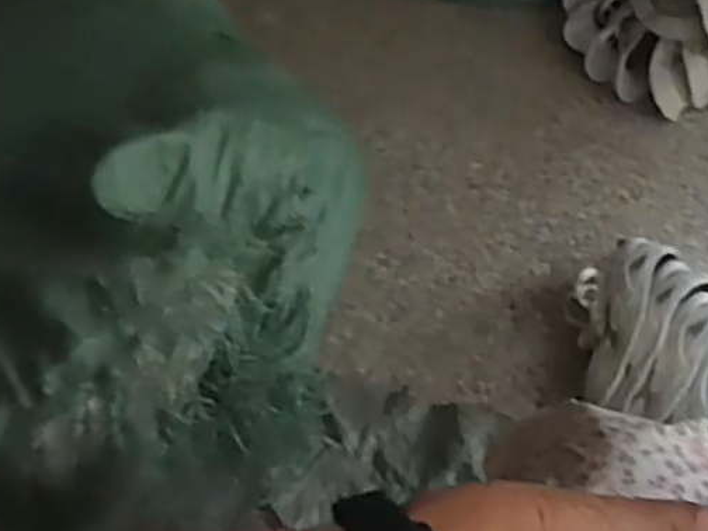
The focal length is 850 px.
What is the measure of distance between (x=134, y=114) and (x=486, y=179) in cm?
52.9

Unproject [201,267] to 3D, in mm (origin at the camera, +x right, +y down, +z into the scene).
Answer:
(-120, -1, 737)

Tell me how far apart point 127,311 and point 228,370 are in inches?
3.62

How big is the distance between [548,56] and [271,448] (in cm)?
84.8

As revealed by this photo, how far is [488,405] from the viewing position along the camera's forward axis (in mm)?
965

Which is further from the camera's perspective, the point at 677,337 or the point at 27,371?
the point at 677,337

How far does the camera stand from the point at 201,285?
0.728 metres

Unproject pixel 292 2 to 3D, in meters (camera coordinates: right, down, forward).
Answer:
(-0.110, -0.488, 1.571)

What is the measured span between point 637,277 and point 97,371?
542 millimetres

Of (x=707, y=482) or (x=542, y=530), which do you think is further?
(x=707, y=482)

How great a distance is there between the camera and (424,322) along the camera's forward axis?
1.069 metres

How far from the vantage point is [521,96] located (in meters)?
1.324

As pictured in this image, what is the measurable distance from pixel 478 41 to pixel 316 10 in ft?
1.017

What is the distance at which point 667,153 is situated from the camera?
1.212m

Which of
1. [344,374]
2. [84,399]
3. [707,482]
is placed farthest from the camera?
[344,374]

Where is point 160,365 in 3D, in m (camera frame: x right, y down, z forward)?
(-0.142, 0.073, 0.706)

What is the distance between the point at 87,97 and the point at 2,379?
14.26 inches

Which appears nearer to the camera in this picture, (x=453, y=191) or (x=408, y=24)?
(x=453, y=191)

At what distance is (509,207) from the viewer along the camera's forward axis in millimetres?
1168

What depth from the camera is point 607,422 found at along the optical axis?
46.7 cm

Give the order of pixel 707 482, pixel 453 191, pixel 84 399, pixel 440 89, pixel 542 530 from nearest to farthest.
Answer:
pixel 542 530 → pixel 707 482 → pixel 84 399 → pixel 453 191 → pixel 440 89

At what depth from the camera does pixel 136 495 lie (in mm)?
712

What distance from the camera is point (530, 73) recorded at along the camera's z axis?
1.362 metres
